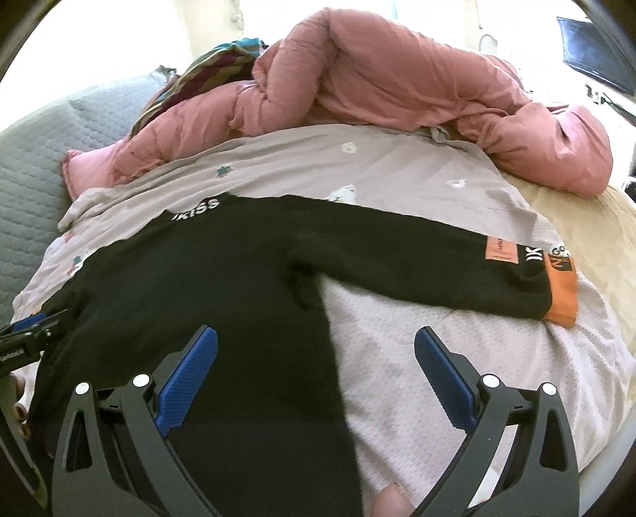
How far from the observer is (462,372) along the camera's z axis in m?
0.07

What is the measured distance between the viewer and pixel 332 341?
17.6cm

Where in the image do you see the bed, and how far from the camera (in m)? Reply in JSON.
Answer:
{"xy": [398, 171], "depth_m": 0.385}

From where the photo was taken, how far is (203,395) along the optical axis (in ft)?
0.49

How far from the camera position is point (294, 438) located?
124mm

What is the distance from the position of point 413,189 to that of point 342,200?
0.11 meters

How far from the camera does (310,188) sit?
388mm

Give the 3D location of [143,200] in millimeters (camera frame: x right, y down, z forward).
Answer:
(-438, -155, 495)

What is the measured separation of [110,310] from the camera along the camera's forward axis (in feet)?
0.76

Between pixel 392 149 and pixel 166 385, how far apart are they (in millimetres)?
513

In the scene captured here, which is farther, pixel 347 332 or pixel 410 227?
pixel 410 227

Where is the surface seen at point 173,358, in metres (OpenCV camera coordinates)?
(-0.056, 0.038, 0.079)

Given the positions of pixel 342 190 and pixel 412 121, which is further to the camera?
pixel 412 121

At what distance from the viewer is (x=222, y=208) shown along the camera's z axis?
375 mm

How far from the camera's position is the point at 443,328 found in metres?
0.18

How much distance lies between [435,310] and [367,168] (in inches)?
11.79

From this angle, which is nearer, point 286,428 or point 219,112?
point 286,428

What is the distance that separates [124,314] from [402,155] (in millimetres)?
528
